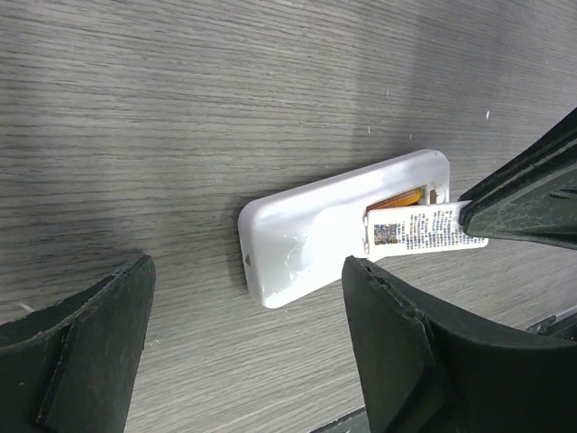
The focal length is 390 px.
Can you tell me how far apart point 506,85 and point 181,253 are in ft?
0.824

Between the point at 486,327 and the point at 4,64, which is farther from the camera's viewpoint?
the point at 4,64

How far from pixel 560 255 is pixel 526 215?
0.936ft

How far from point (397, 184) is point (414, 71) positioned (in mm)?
68

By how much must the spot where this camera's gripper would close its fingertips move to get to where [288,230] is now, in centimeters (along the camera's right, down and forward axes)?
(1.3, -1.3, 1.5)

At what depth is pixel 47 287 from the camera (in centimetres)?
12.9

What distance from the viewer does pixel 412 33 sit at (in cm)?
21.2

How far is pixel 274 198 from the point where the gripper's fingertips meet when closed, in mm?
33

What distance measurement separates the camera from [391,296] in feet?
0.345

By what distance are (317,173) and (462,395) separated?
13.3 cm

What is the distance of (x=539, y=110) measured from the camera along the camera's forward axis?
1.025 feet

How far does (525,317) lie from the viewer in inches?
15.09

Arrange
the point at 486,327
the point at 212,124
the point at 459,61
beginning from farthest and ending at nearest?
the point at 459,61, the point at 212,124, the point at 486,327

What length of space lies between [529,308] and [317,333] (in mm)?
273

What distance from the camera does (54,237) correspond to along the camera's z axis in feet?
0.418

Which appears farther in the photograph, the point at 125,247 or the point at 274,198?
the point at 274,198

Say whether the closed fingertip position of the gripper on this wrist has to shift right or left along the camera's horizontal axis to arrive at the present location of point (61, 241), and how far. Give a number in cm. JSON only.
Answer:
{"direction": "left", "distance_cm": 6.5}

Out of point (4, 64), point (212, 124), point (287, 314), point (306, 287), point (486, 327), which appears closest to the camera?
point (486, 327)

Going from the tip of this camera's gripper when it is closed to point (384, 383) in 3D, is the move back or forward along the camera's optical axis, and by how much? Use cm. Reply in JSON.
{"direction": "back", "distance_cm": 4.1}

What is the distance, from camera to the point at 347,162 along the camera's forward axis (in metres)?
0.202

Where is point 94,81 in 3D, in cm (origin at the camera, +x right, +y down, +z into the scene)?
(-6.5, -4.5, 12.5)

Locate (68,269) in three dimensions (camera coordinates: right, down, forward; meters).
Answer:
(-0.078, 0.019, 0.132)

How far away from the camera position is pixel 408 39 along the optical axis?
211mm

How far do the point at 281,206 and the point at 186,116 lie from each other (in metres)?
0.052

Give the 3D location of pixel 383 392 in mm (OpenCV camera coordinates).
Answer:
(26, 48, 108)

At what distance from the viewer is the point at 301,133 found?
0.181 m

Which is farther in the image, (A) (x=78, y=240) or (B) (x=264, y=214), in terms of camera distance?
(B) (x=264, y=214)
